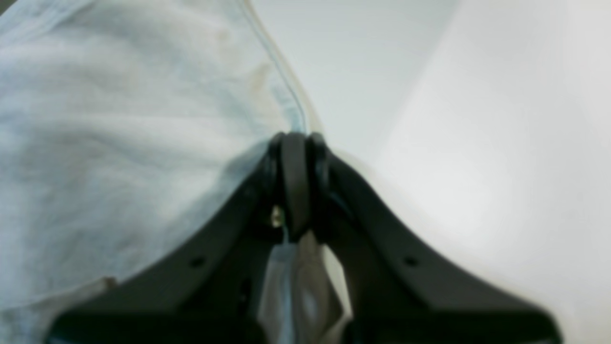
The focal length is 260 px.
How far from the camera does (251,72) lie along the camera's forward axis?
11.5cm

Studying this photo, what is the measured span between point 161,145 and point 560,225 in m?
0.17

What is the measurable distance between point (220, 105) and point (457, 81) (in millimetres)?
107

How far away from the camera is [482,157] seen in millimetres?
111

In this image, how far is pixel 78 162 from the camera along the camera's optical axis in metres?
0.12

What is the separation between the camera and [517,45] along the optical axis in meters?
0.12

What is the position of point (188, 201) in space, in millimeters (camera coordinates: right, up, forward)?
(-50, -12, 110)

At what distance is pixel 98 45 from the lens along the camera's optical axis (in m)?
0.12

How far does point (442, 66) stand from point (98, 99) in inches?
6.24

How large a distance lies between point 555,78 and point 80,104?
217 mm

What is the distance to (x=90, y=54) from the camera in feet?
0.40

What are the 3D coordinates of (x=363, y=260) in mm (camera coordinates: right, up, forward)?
(15, -24, 71)

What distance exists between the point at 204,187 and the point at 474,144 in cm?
11.7

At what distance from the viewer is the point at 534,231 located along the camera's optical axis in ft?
0.35

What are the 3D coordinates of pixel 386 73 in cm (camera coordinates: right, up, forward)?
(3.7, 4.5, 11.9)

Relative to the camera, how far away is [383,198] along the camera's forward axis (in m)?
0.11

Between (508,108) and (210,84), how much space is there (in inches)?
5.23

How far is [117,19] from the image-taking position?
12.1 centimetres
